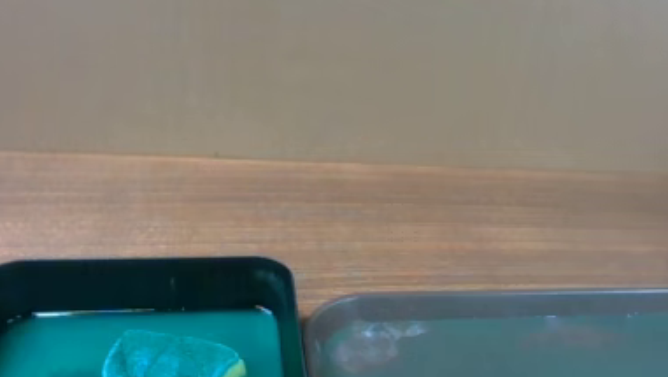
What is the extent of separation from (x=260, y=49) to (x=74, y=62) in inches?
6.72

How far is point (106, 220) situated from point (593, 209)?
0.467m

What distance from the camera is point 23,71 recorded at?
54.6 cm

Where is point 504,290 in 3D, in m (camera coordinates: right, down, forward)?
(0.132, 0.079, 0.432)

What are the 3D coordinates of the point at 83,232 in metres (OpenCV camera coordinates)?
(-0.198, 0.035, 0.460)

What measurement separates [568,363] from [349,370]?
145 mm

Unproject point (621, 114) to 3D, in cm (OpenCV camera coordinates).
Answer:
(32.8, -8.4, 63.8)

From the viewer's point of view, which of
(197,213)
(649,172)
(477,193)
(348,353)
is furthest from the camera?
(649,172)

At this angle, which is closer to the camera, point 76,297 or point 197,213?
point 76,297

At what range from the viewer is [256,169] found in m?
0.591

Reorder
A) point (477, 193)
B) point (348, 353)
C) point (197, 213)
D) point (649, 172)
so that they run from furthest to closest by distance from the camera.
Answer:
1. point (649, 172)
2. point (477, 193)
3. point (197, 213)
4. point (348, 353)

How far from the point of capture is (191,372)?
28.6 centimetres

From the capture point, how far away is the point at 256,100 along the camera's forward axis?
1.911 ft

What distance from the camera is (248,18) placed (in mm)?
545

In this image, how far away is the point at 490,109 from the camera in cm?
61.6

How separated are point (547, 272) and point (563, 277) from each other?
13 mm

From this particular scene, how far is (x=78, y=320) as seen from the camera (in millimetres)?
359

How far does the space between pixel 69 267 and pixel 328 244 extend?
197 millimetres

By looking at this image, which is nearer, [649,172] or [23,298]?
[23,298]

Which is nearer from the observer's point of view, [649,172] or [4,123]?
[4,123]

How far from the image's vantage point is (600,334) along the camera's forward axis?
38.6cm

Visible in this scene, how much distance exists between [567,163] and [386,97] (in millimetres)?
238

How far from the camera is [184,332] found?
357 mm
